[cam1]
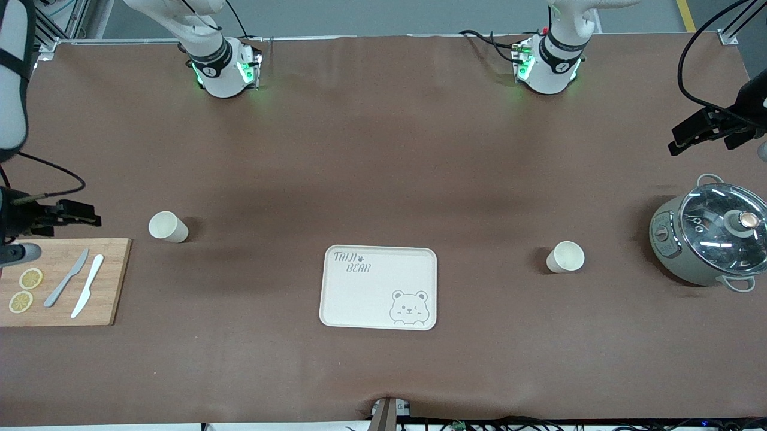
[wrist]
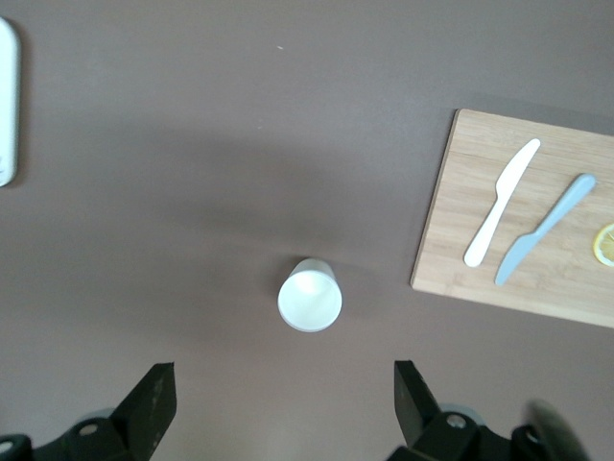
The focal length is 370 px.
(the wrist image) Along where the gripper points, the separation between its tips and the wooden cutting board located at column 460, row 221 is 32.0 cm.
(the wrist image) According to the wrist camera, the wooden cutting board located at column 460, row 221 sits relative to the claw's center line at 3.7 cm up.
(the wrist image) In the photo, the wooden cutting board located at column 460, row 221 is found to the right of the gripper.
